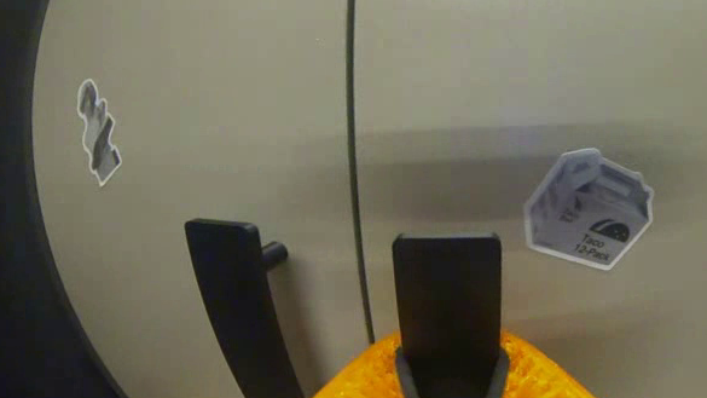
[request] At what distance from the camera does the cabinet at <620, 82> appear?
[reply] 10.1 cm
[request] Checking: how far is the spot at <658, 156> from my camera right now?
[reply] 10.2 cm
[request] Depth reading at the spot at <254, 315>?
[reply] 12.6 cm
[request] Work out which of the spot at <450, 133> and the spot at <266, 199> is closer to the camera.
[reply] The spot at <450, 133>
[request] What distance separates the spot at <455, 386> from the camera?
[reply] 10.7 cm
